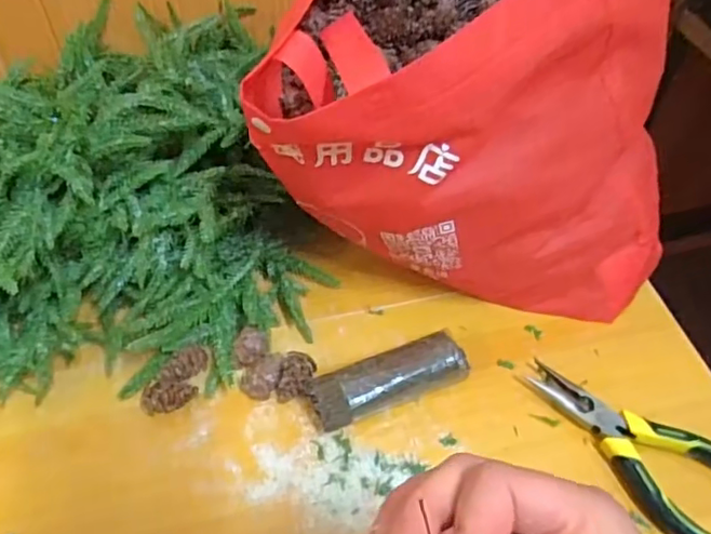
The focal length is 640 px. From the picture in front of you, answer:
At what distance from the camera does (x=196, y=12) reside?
620 mm

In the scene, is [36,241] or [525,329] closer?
[36,241]

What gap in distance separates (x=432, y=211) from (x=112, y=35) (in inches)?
15.17

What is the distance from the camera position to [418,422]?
0.442m

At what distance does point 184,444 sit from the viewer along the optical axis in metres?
0.427

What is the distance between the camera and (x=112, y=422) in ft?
1.443

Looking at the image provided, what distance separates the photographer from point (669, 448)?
0.425 m

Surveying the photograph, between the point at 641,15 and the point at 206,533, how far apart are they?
43.5cm

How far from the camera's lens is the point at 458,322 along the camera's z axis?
0.492 metres

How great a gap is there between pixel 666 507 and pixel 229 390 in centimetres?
29.3

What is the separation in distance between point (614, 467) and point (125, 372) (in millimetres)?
342

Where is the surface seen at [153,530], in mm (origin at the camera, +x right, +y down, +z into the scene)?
(-123, 161, 391)

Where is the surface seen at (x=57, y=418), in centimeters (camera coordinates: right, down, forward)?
(-20.7, 10.6, 44.5)

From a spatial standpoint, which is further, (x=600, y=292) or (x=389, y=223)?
(x=600, y=292)

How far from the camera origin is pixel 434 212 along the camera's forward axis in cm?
40.6

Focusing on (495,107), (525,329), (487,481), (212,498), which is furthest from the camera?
(525,329)

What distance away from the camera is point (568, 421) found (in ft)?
1.438

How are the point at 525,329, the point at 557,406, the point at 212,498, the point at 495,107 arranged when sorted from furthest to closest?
the point at 525,329, the point at 557,406, the point at 212,498, the point at 495,107

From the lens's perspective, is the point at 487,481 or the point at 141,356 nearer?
the point at 487,481

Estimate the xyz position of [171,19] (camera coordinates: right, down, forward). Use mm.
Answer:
(-169, -227, 588)

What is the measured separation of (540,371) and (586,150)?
0.520 feet

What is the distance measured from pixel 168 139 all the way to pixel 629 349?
385mm

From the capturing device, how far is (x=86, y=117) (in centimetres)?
44.8
